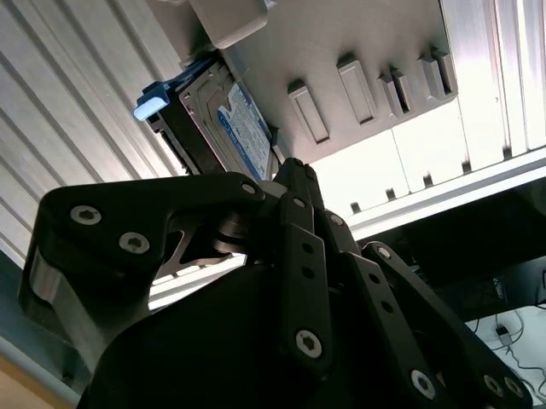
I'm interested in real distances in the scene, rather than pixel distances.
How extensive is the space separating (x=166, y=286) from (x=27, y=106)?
254 mm

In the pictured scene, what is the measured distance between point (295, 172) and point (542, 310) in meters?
1.713

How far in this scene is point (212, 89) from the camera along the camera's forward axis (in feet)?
0.670

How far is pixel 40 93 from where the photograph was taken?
1.023 feet

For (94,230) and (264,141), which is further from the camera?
(264,141)

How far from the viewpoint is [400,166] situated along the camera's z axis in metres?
0.344

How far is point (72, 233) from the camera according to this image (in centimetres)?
7.1

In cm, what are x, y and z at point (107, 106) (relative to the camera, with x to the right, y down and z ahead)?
(-15.6, -9.1, 31.7)

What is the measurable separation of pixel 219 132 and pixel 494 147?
289 mm

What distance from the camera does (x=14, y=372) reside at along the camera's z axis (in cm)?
59.8

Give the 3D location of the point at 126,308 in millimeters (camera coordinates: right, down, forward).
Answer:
(-31, 23, 72)

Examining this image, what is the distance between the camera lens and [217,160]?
0.579 ft

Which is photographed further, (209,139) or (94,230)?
(209,139)

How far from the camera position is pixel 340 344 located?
7.6cm

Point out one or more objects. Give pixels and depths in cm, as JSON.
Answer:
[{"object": "disk", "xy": [235, 129], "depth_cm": 21.5}]

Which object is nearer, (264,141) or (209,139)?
(209,139)

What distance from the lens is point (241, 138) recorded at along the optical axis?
221mm

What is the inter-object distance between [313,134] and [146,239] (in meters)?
0.256
